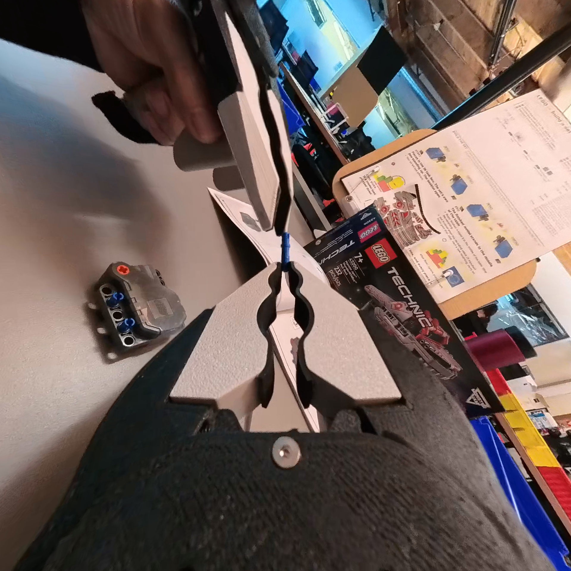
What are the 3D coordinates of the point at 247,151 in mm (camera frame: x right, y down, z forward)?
(-19, -67, 121)

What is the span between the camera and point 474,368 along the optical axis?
11.53 inches

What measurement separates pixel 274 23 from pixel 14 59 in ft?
14.857

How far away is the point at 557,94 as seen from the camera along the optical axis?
108.65 inches

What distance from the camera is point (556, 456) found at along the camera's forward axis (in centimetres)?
158.6

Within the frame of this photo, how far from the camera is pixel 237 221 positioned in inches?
11.07

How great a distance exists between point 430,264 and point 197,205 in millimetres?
383

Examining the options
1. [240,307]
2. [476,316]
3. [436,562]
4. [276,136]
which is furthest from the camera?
[476,316]

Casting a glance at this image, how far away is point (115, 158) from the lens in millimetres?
210

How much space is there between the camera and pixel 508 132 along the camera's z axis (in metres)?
0.448

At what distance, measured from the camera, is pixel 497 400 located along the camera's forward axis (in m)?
0.290

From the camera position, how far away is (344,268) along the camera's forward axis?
0.335 metres

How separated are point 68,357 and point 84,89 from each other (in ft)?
0.835

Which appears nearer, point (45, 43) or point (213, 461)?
point (213, 461)

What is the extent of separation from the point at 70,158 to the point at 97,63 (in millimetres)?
67

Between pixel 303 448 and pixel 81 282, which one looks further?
pixel 81 282

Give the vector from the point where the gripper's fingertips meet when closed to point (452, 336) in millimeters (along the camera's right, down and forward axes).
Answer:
(206, 77, 143)

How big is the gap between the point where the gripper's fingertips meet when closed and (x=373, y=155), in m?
0.432

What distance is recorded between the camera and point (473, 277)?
1.324 ft

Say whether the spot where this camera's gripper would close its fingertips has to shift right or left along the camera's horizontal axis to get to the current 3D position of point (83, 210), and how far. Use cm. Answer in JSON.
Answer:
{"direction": "left", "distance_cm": 14.0}

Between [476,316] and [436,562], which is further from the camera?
[476,316]

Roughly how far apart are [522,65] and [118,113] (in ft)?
3.191

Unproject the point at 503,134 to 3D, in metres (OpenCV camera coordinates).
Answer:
(0.408, -0.282, 0.447)

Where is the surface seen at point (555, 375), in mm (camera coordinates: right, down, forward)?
(5184, 1722, 4601)

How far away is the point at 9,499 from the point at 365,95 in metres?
2.196

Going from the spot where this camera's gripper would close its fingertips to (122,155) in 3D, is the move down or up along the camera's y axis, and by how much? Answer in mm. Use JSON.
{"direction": "up", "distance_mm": 104}

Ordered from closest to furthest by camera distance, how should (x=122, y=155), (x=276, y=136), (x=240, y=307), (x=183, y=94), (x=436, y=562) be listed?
(x=436, y=562) < (x=240, y=307) < (x=183, y=94) < (x=276, y=136) < (x=122, y=155)
